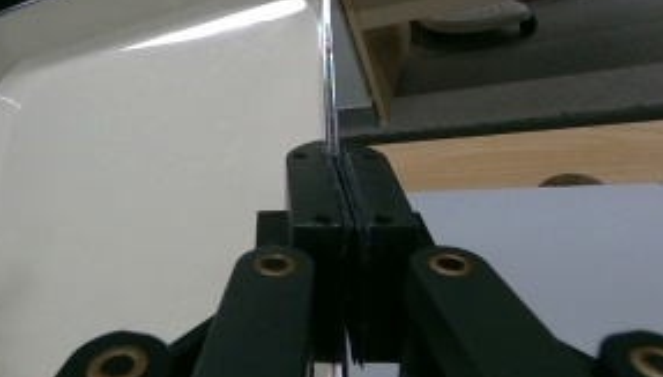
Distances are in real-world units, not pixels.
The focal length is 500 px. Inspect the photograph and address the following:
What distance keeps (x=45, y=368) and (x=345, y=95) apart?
1504 mm

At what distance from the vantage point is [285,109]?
0.453ft

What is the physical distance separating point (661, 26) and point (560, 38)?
269mm

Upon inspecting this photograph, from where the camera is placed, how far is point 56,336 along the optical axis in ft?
0.469

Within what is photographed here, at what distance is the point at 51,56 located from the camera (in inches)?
7.25

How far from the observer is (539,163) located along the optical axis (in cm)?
42.5

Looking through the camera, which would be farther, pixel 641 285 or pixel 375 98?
pixel 375 98

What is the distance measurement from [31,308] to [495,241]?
0.951 feet

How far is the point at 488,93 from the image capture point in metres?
1.561

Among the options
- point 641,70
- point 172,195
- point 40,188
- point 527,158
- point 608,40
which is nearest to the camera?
point 172,195

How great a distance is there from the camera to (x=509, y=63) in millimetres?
1651

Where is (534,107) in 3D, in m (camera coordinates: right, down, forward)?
(0.565, -0.229, 1.443)

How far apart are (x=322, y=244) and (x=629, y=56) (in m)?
1.697

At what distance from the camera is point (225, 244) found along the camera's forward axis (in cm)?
12.6

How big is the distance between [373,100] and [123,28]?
1430 mm

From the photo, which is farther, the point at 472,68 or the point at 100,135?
the point at 472,68

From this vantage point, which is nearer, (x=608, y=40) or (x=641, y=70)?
(x=641, y=70)

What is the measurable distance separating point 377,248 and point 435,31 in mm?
2053

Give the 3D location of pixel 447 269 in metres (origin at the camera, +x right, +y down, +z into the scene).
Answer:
(0.015, 0.011, 0.071)

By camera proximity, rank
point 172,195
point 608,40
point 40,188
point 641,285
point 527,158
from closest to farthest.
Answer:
point 172,195
point 40,188
point 641,285
point 527,158
point 608,40

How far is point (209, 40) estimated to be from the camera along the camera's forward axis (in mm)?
164

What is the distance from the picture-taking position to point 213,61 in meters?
0.160

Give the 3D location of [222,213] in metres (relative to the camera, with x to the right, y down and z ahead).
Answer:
(-0.029, 0.007, 0.133)
